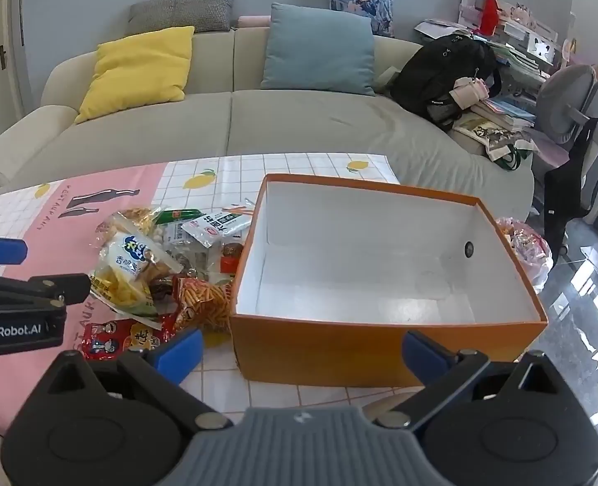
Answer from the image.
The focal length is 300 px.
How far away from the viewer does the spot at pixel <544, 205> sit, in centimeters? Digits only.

96.5

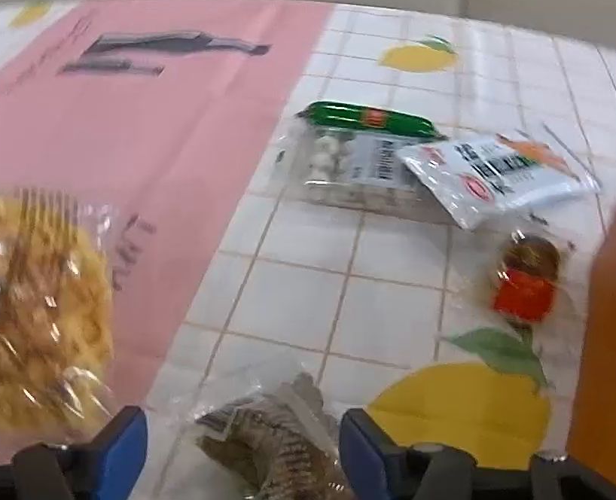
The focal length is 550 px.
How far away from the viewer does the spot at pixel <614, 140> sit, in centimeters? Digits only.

37.0

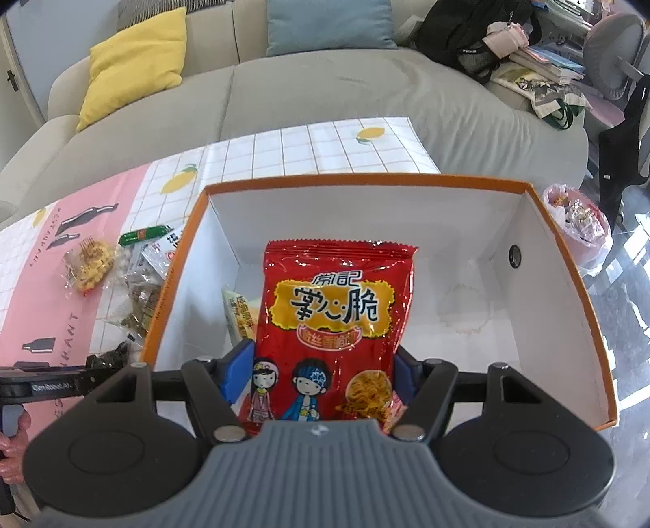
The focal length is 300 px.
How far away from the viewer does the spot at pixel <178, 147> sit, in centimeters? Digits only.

54.5

